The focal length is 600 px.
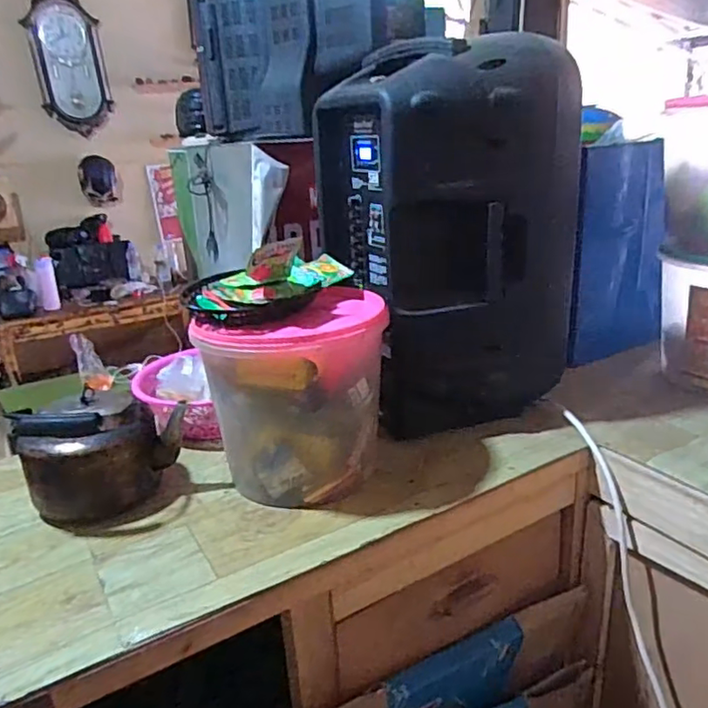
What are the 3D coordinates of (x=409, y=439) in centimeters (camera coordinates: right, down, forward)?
(8.3, 12.9, 90.8)

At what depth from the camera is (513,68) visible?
2.561 feet

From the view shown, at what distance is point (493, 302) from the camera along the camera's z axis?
0.877m

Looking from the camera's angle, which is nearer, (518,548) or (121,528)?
(121,528)

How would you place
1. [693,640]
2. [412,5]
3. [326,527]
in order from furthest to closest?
[412,5] → [693,640] → [326,527]

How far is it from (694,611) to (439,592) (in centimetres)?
35.7

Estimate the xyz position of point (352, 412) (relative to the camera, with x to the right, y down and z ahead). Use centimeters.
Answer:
(-0.2, 7.6, 77.8)

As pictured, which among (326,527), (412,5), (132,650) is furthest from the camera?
(412,5)

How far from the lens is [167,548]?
0.718 metres

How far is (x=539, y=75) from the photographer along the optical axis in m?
0.792

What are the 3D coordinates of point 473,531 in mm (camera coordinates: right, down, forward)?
(160, 237, 805)

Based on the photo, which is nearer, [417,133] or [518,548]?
[417,133]

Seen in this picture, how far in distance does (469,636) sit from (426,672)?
0.273ft

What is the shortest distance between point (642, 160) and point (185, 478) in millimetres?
1068

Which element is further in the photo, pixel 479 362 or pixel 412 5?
pixel 412 5

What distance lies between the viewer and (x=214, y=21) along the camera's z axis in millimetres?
1420

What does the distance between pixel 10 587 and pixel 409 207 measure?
67.1 centimetres

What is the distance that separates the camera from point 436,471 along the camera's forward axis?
2.926 feet

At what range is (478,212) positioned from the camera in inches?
32.82

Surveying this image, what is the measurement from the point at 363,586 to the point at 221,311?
1.250ft

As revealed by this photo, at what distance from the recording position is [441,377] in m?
0.897

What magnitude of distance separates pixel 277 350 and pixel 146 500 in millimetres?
313

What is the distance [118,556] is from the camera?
72.3 cm
